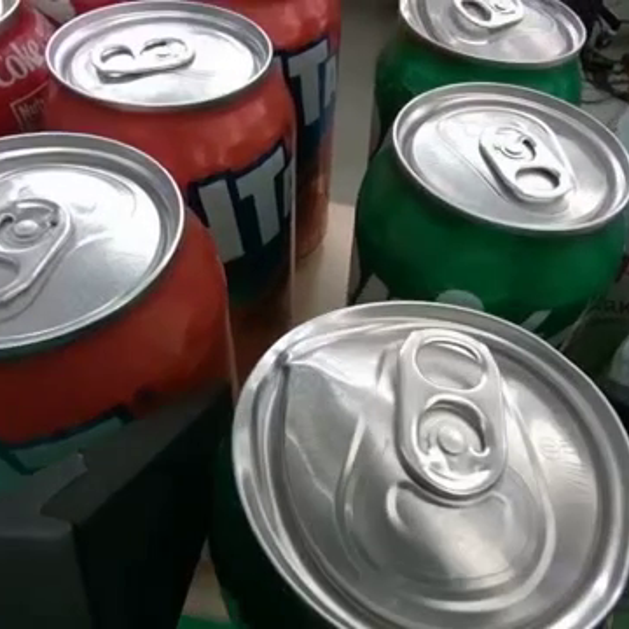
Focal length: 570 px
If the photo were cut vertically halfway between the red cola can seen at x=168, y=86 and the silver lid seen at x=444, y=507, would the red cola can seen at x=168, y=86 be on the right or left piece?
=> left
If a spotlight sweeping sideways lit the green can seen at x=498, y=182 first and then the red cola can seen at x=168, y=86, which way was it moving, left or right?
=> left
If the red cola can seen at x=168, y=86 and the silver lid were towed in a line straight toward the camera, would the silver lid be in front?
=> yes
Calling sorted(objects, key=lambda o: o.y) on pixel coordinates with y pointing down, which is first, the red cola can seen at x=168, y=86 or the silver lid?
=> the red cola can
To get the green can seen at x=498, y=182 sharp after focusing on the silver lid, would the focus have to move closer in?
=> no
